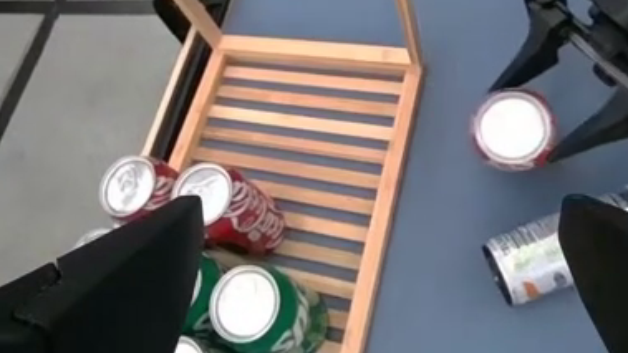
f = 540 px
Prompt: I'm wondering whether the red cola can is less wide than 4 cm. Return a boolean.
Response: False

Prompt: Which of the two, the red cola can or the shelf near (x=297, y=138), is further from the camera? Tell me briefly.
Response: the shelf

